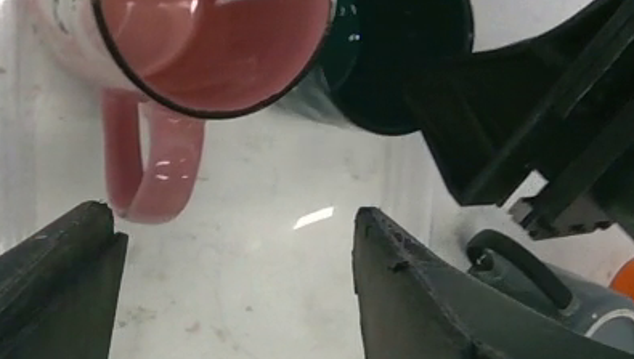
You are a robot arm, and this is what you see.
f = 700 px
<question>distance from camera to the point at (x=562, y=284) in cm?</question>
<answer>about 41.4 centimetres</answer>
<question>distance from camera to the point at (x=350, y=199) in cm?</question>
<answer>about 41.0 centimetres</answer>
<question>distance from camera to the point at (x=260, y=252) in cm?</question>
<answer>about 38.3 centimetres</answer>
